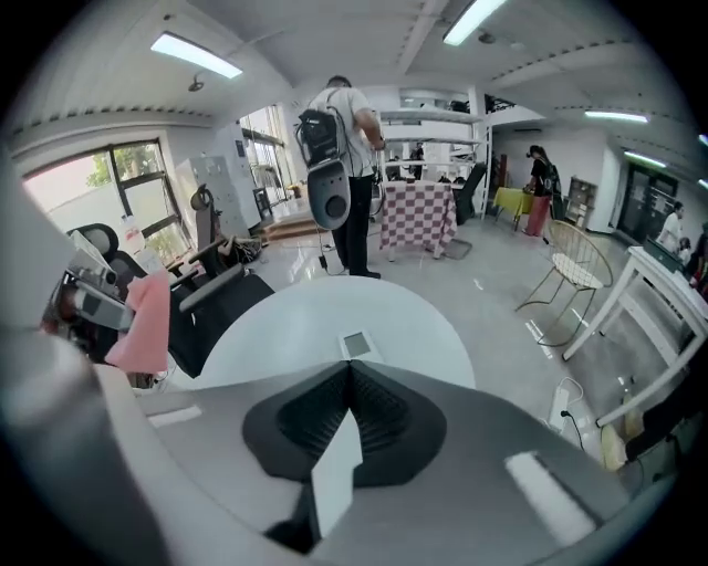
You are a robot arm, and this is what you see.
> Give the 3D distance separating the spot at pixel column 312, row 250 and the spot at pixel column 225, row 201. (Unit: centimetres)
209.0 centimetres.
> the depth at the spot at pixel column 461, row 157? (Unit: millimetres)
2358 millimetres.
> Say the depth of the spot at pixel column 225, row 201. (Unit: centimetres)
253.3 centimetres.
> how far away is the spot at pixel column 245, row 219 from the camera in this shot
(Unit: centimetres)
313.9 centimetres.
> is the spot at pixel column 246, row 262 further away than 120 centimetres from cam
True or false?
True.
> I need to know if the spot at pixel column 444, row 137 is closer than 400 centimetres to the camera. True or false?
True.
